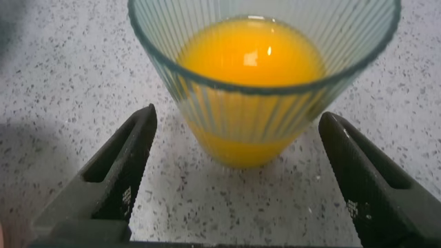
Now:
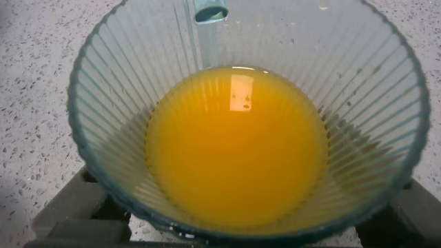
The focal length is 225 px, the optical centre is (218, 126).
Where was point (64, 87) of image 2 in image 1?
[92, 46]
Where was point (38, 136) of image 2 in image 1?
[72, 86]
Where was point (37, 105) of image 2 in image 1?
[69, 61]
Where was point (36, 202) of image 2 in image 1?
[74, 140]
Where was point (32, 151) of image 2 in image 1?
[67, 99]
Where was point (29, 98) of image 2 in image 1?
[62, 54]
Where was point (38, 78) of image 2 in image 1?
[69, 38]
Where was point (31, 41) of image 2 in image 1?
[60, 5]
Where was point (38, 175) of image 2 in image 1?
[73, 118]
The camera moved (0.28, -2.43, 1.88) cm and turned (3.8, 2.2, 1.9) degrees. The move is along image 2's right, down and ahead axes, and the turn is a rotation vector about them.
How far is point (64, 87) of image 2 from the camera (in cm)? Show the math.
Same point in image 1: (92, 46)
Lens distortion: small
Without the rotation = (92, 46) rotated by (-3.8, -2.2, -1.9) degrees = (81, 65)
Disparity in y = 65 - 87 = -22 px
Pixels from centre = 65 - 126 = -61 px
Depth = (focal length * move down - pixels from centre * move ahead) / disparity = (225 * (-2.43) - (-61) * 1.88) / (-22) = (-546.75 - (-114.68)) / (-22) = -432.07 / (-22) = 19.6 cm
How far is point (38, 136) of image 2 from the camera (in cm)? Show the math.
Same point in image 1: (72, 86)
Lens distortion: small
Without the rotation = (72, 86) rotated by (-3.8, -2.2, -1.9) degrees = (60, 105)
Disparity in y = 105 - 136 = -31 px
Pixels from centre = 105 - 126 = -21 px
Depth = (focal length * move down - pixels from centre * move ahead) / disparity = (225 * (-2.43) - (-21) * 1.88) / (-31) = (-546.75 - (-39.48)) / (-31) = -507.27 / (-31) = 16.4 cm
